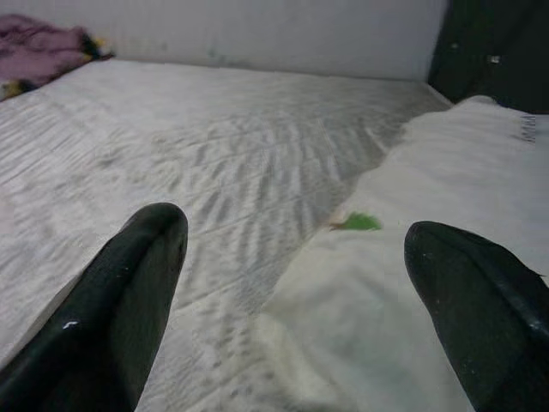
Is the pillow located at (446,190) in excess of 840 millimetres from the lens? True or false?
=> false
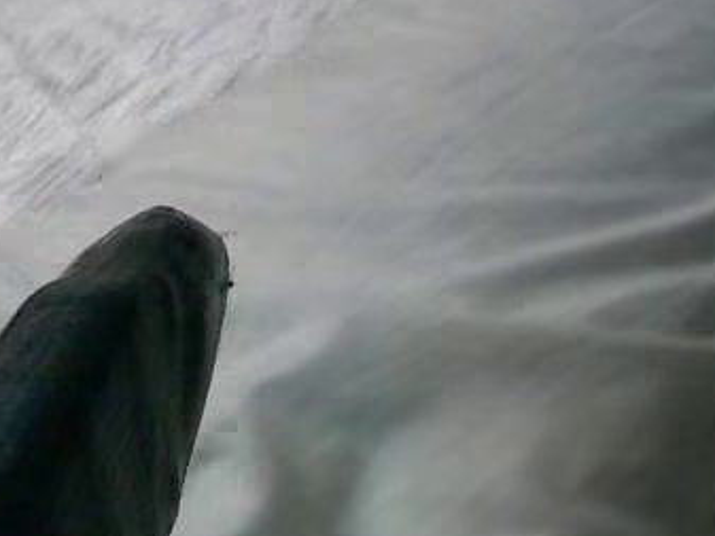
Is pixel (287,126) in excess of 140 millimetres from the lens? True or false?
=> true
